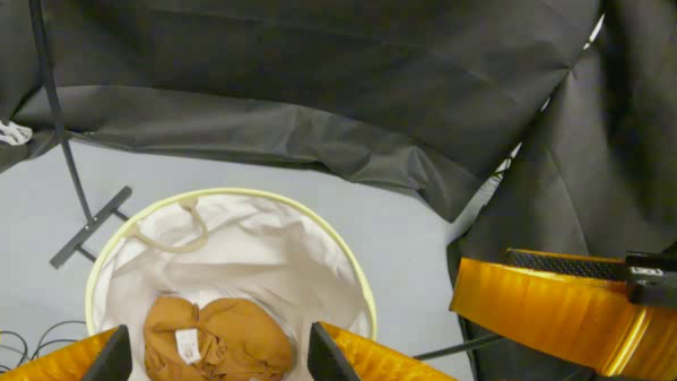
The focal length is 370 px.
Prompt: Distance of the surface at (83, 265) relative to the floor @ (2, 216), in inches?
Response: Around 12.8 inches

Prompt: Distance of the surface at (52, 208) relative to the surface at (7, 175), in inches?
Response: Around 8.8 inches

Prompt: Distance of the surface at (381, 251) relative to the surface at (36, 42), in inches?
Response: Around 41.4 inches

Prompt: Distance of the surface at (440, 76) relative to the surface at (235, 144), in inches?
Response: Around 24.5 inches

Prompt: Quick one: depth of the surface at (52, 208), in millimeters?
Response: Around 802 millimeters

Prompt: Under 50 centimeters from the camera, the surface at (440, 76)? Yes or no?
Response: No

